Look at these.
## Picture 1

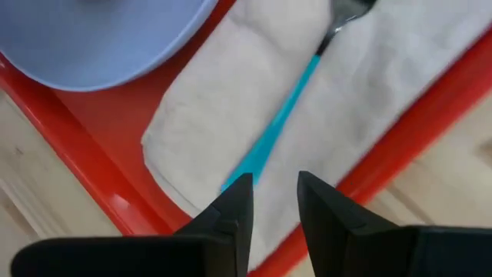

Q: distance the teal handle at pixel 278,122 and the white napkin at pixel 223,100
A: 4.1 centimeters
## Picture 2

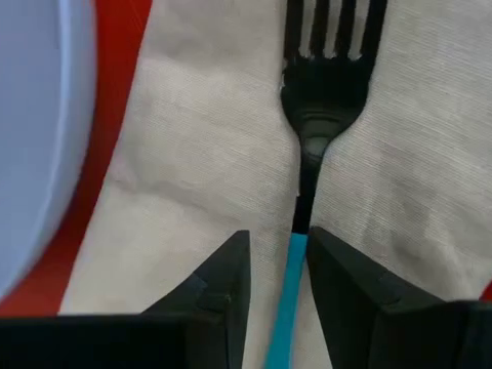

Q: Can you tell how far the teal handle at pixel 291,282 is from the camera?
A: 10.3 centimeters
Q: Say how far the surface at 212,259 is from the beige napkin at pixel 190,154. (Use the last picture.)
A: 3.6 centimeters
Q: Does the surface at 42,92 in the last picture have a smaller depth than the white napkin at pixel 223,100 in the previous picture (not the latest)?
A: yes
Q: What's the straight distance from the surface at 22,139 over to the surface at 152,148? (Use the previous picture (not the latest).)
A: 17.7 centimeters
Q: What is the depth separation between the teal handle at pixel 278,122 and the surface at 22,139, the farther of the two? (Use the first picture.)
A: 9.0 centimeters
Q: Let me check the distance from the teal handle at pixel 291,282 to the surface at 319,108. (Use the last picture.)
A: 5.3 centimeters
